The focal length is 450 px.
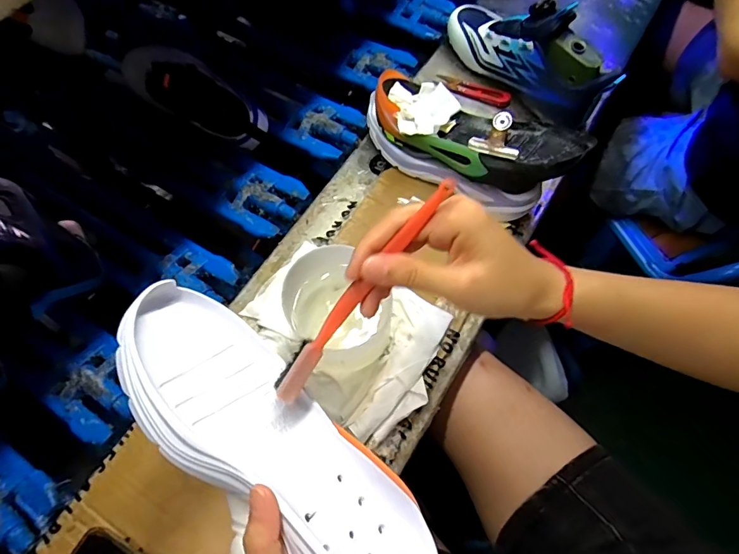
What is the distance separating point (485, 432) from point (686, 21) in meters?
0.952

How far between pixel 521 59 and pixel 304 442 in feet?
1.636

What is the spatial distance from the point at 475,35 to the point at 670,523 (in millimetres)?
593

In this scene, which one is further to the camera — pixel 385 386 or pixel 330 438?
pixel 385 386

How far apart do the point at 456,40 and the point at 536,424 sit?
1.638 feet

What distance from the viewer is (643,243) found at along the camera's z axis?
76.5 cm

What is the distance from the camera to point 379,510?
0.951ft

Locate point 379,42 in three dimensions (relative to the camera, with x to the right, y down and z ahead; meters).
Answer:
(0.015, -0.366, 0.699)

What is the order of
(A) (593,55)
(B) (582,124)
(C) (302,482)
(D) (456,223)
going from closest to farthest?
(D) (456,223) < (C) (302,482) < (A) (593,55) < (B) (582,124)

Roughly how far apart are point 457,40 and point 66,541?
70.0 cm

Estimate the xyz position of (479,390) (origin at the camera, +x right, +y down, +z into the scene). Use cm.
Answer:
(11.7, 12.0, 47.4)

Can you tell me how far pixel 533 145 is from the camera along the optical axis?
478 millimetres

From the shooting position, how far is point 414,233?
0.852 ft

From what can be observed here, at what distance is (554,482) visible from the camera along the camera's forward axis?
0.437m

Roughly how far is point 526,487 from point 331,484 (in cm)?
24.8

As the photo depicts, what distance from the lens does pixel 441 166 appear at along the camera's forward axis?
0.497 meters

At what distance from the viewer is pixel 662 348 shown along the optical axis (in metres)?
0.308

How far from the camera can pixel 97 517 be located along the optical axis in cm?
38.7

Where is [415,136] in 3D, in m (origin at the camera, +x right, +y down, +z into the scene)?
(0.049, -0.152, 0.484)

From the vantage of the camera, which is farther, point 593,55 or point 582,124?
point 582,124

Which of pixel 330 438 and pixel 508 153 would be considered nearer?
pixel 330 438

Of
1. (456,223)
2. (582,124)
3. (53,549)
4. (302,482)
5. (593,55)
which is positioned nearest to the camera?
(456,223)

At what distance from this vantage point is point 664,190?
70.6 centimetres
